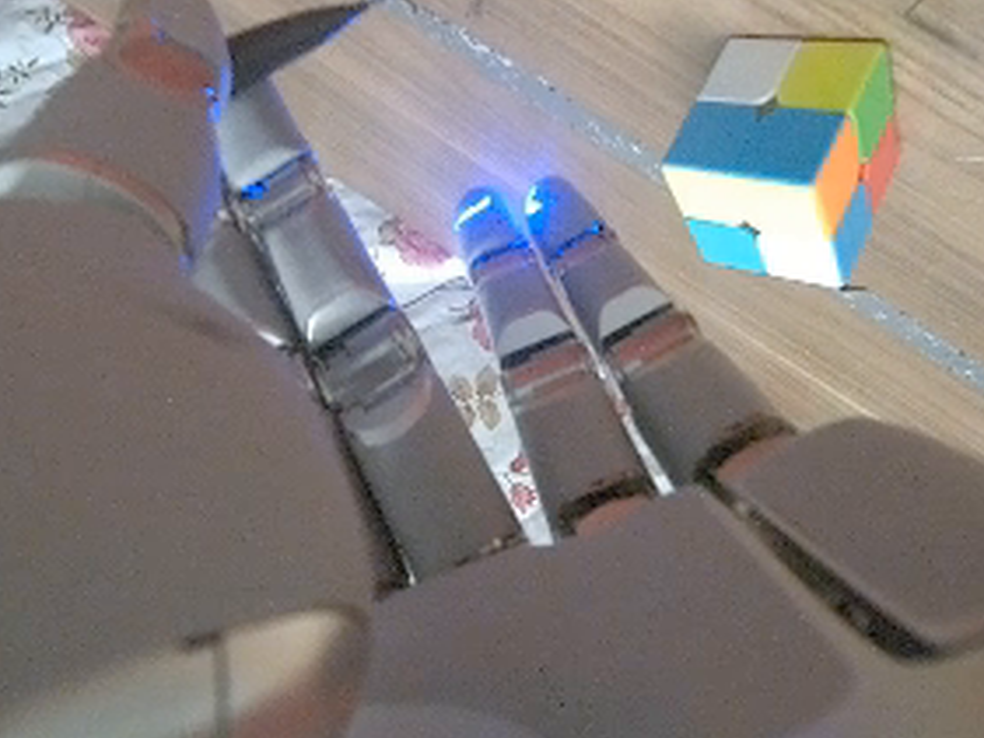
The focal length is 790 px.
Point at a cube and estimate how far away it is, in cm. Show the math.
Location: (786, 159)
Opposite edges: (676, 130), (890, 170)
Span in pixels = √((890 - 676)² + (170 - 130)²) = 218 px
True span ≈ 6.6 cm
Depth = focal length × true span / span in pixels = 790 × 6.6 / 218 = 23.9 cm
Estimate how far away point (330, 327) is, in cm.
13.3
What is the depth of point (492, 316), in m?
0.148
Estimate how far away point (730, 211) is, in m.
0.244
